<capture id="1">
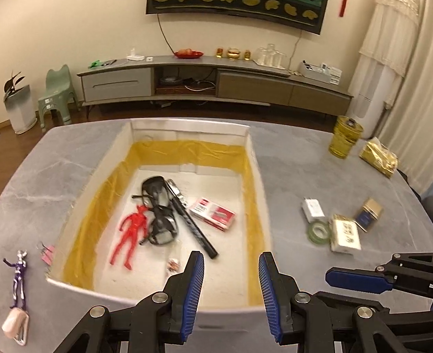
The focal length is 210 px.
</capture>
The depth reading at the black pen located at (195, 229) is 32.9 centimetres.
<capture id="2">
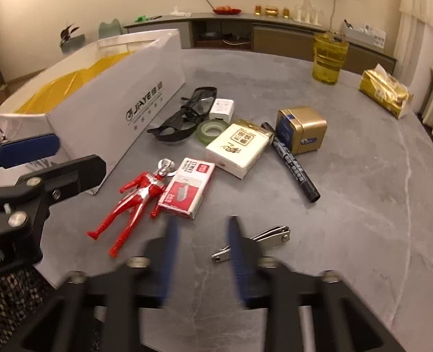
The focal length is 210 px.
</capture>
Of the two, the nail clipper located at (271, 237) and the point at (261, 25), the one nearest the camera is the nail clipper located at (271, 237).
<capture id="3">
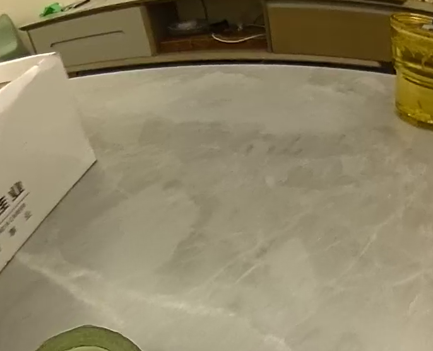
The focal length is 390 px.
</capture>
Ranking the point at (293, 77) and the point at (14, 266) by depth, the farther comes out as the point at (293, 77).
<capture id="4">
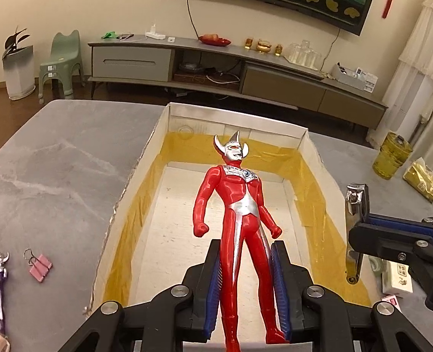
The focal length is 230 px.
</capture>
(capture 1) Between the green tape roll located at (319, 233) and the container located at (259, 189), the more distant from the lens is the green tape roll.
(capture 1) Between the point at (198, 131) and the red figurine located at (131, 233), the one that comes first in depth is the red figurine located at (131, 233).
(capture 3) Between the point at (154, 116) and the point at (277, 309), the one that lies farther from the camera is the point at (154, 116).
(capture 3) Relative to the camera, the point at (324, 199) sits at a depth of 30.2 centimetres.
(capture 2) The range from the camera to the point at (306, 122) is 24.0 centimetres.
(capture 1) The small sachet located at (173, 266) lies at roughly 28.0 centimetres from the camera.
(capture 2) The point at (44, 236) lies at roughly 19.2 centimetres from the camera.
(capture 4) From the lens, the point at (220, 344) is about 20.7 centimetres away.
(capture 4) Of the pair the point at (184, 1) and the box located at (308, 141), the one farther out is the point at (184, 1).
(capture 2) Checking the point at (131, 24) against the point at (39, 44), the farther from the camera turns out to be the point at (39, 44).
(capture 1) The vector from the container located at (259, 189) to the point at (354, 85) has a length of 195.4 centimetres.
